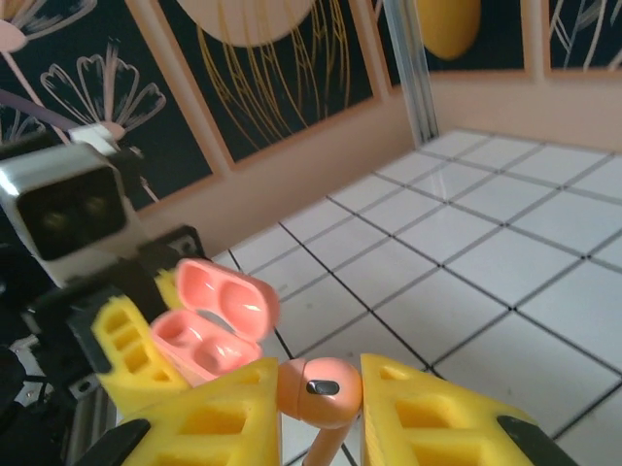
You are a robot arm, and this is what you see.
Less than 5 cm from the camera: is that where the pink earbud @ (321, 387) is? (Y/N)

N

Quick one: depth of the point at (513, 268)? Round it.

roughly 40 cm

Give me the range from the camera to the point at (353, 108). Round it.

roughly 75 cm

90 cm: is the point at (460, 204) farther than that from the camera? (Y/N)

N

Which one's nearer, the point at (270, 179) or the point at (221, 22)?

the point at (221, 22)

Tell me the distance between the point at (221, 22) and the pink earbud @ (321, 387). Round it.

roughly 67 cm

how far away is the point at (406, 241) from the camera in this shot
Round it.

roughly 51 cm

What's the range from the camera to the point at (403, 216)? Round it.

roughly 56 cm

